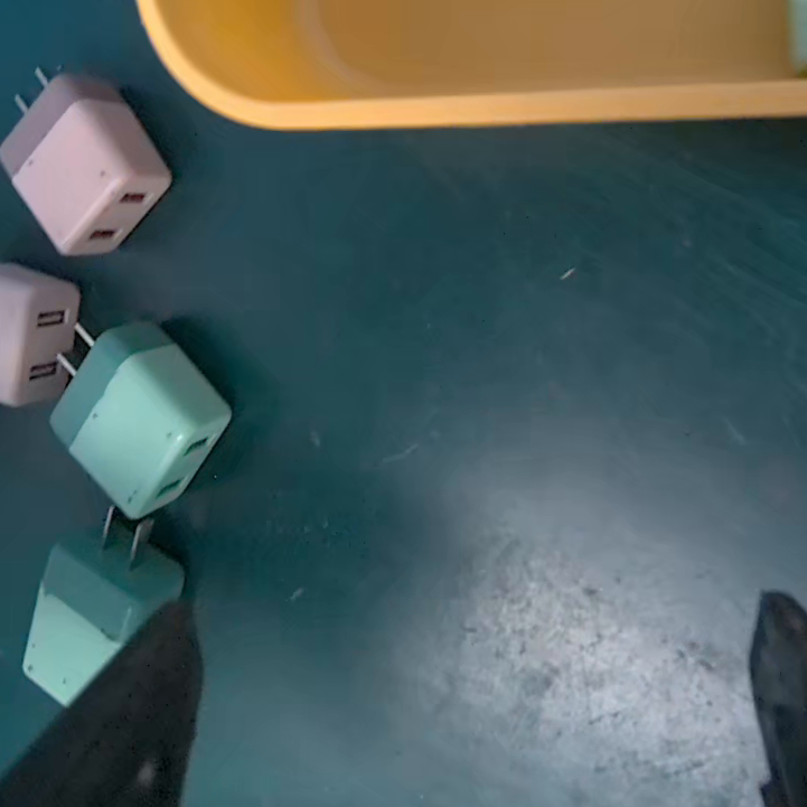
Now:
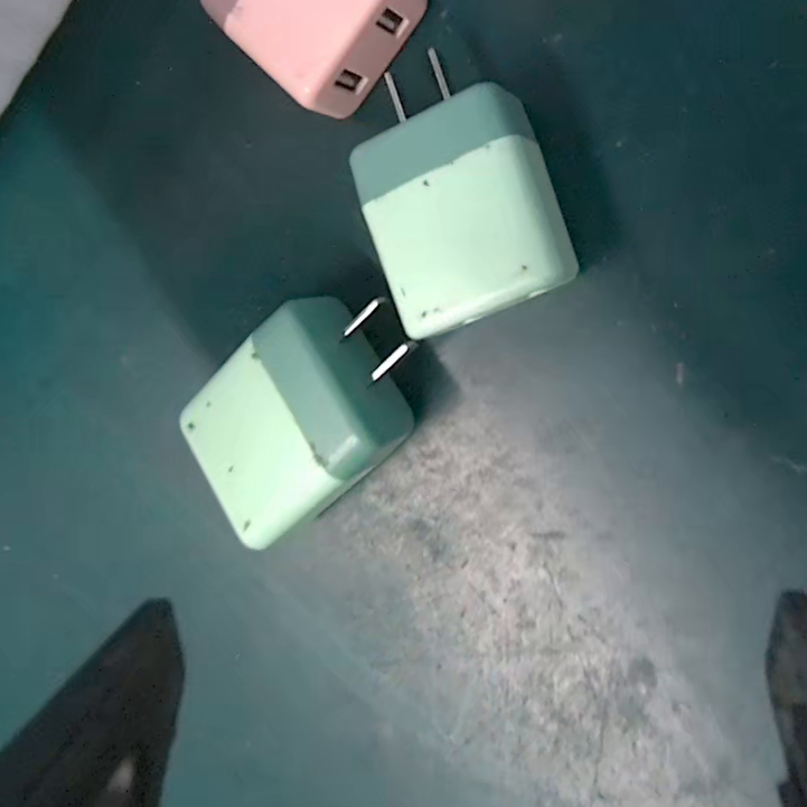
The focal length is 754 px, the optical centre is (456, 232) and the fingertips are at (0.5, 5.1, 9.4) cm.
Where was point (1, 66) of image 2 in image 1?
out of view
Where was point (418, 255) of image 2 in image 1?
[112, 463]
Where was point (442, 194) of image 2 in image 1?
[108, 415]
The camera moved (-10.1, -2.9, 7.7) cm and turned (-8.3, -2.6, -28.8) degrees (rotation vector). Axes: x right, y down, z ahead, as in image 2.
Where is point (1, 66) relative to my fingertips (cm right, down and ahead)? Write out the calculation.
In image 1: out of view, so can't triangulate
Estimated depth ≈ 23.7 cm
Right of the camera ≈ -14.3 cm
Down from the camera ≈ -4.8 cm
From the fingertips = (right, down, depth) - fingertips = (-14.3, -4.8, 23.7) - (0.5, 5.1, 9.4) = (-14.8, -9.9, 14.3) cm
If I closed now, would that point be between the fingertips? no
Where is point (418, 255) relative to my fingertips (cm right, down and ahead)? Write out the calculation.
In image 1: (112, 463)
Lens distortion: small
With the camera's turn undone = (112, 463) rotated by (8.3, 2.6, 28.8) degrees = (117, 172)
Parallax in x = 117 - 418 = -301 px
Pixels from centre = 117 - 456 = -339 px
Depth = (focal length × move right - pixels from centre × move ahead) / parallax = (754 × (-10.1) - (-339) × 7.7) / (-301) = (-7615.4 - (-2610.3)) / (-301) = -5005.1 / (-301) = 16.6 cm
Right of the camera = (x - centre x) × depth / focal length = (418 - 456) × 16.6 / 754 = -0.8 cm
Down from the camera = (y - centre y) × depth / focal length = (255 - 232) × 16.6 / 754 = 0.5 cm
From the fingertips = (right, down, depth) - fingertips = (-0.8, 0.5, 16.6) - (0.5, 5.1, 9.4) = (-1.3, -4.6, 7.2) cm
If I closed now, would that point be between the fingertips? no
